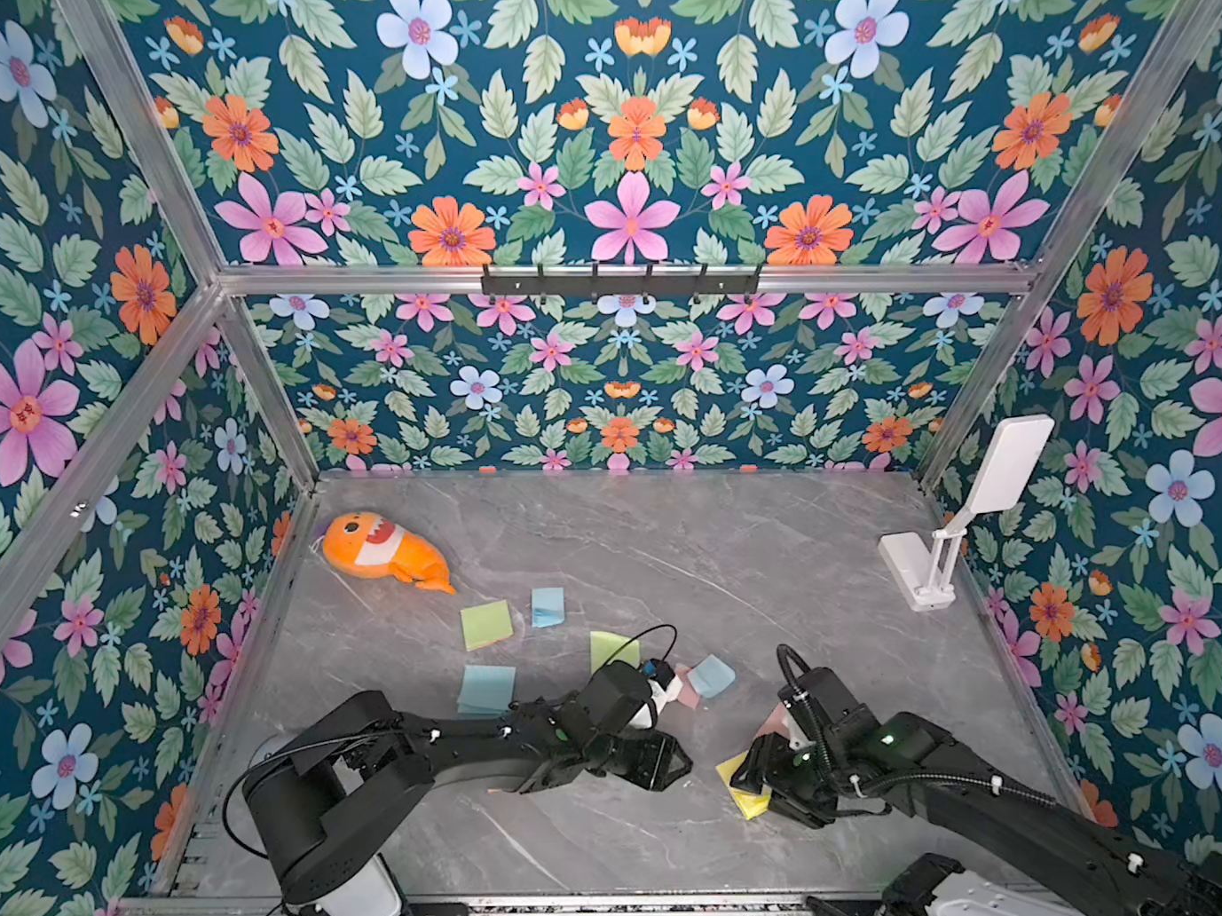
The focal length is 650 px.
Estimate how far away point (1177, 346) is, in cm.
74.9
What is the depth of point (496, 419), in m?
1.172
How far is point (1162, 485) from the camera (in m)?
0.775
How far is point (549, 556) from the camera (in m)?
1.117
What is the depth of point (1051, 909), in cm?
55.6
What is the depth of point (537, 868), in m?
0.808
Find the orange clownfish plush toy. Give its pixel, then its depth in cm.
(362, 543), 100.9 cm
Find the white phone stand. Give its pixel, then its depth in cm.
(926, 573), 100.9 cm
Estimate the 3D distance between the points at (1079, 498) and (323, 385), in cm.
117.3
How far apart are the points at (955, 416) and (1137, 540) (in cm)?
39.6
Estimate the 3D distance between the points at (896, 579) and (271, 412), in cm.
108.9
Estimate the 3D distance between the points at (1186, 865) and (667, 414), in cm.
89.0
